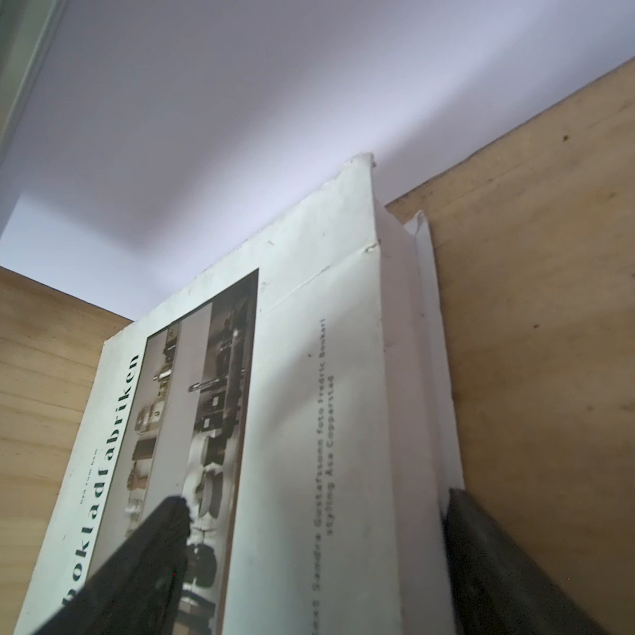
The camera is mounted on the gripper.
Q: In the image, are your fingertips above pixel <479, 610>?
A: Yes
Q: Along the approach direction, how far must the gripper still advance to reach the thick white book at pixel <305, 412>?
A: 2.1 centimetres
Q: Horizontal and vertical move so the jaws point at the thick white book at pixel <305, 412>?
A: Left: 0.0 centimetres / up: 1.3 centimetres
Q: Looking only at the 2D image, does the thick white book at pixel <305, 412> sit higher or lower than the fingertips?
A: Higher
